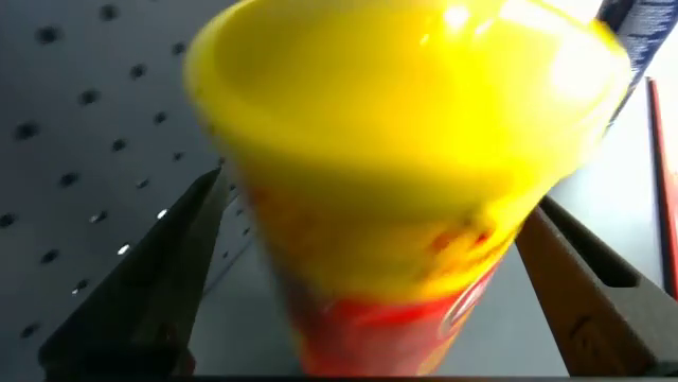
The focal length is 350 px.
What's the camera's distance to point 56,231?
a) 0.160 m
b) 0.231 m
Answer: a)
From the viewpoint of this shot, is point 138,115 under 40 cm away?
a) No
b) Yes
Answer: b)
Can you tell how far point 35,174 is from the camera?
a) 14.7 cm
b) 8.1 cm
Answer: a)
